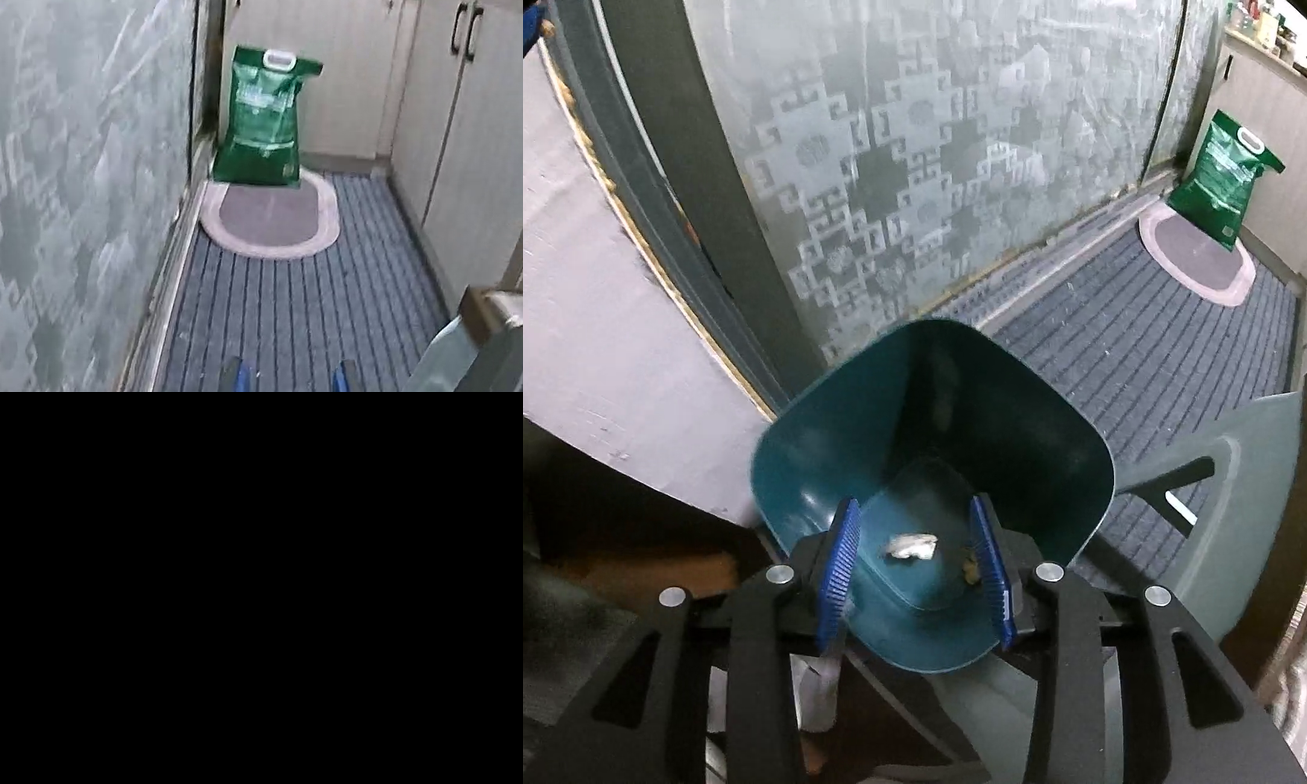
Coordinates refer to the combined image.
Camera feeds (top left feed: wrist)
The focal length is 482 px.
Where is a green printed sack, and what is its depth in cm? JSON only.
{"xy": [266, 117], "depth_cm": 139.1}
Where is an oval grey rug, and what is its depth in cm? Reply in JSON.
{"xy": [269, 211], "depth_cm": 134.6}
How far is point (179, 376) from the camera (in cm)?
82.3
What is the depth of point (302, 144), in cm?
156.8
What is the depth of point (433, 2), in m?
1.19
